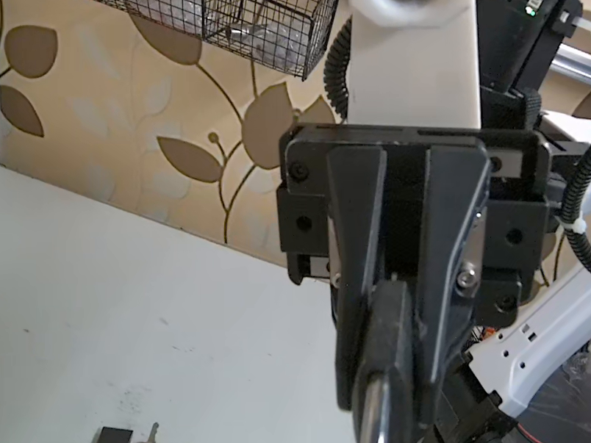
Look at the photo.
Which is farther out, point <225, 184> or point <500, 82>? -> point <225, 184>
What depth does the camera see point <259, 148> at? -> 782 mm
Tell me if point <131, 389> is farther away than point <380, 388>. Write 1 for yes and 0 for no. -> 1
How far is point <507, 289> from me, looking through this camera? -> 177 mm
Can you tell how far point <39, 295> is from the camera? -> 639 mm
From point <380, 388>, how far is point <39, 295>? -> 628 mm
